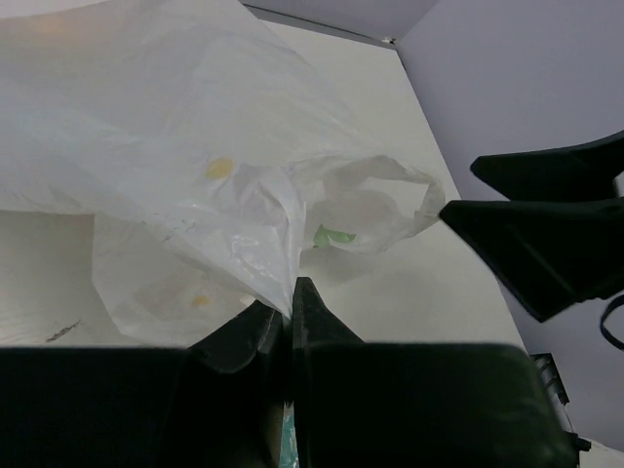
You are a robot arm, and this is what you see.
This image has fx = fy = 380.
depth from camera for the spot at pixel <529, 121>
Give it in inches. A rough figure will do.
27 in
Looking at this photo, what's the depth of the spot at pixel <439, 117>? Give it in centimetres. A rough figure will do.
81 cm
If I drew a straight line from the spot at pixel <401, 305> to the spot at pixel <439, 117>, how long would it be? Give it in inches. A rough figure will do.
18 in
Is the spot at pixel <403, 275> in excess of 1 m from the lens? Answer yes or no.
no
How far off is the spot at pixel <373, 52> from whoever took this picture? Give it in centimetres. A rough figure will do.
82 cm
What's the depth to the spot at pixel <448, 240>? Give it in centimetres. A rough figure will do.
71 cm
